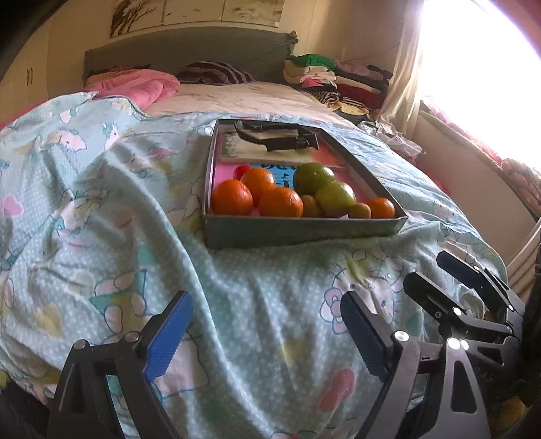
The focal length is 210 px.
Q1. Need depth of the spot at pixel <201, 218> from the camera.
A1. About 0.179 metres

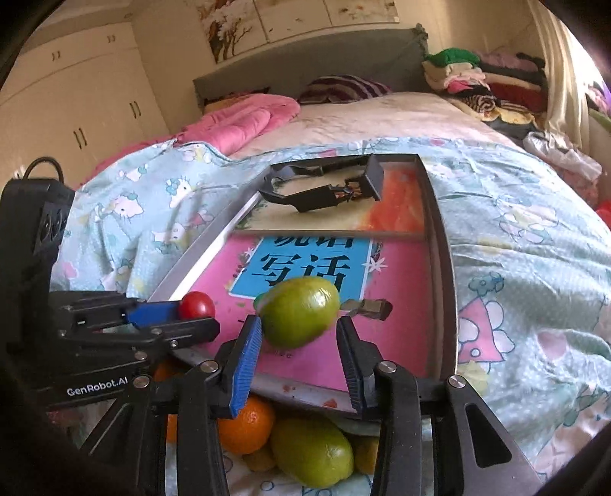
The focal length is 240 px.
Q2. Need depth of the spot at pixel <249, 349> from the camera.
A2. About 0.095 metres

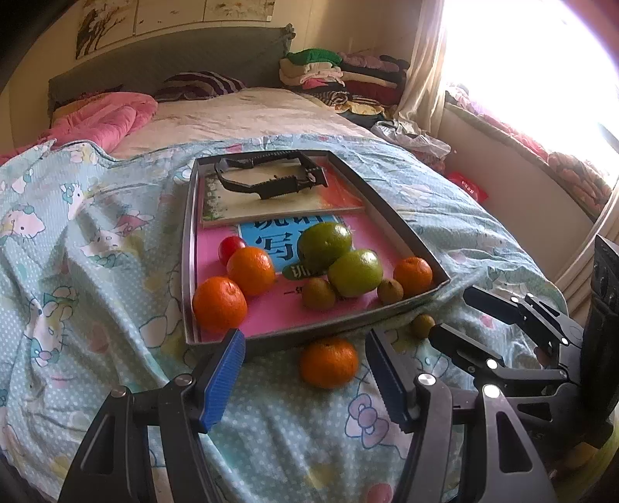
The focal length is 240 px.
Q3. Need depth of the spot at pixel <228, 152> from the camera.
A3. About 0.388 metres

